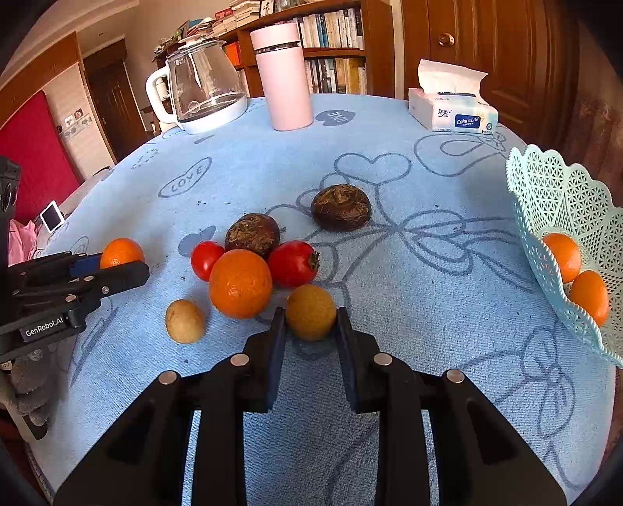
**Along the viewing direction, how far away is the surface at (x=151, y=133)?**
3208mm

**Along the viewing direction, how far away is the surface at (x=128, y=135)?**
3064mm

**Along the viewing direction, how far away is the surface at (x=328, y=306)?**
114mm

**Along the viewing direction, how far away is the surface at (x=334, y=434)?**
90mm

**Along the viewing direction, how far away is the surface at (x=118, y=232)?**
219mm

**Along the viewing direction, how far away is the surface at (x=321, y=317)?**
111mm

